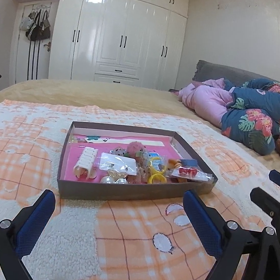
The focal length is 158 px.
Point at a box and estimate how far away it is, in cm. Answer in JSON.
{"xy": [136, 193], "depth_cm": 23.8}
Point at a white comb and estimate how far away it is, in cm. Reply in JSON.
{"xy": [86, 162], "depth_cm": 25.5}
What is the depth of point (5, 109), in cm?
49.7
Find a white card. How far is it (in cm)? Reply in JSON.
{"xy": [116, 164], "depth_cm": 26.4}
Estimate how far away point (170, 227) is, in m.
0.202
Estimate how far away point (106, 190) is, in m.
0.227
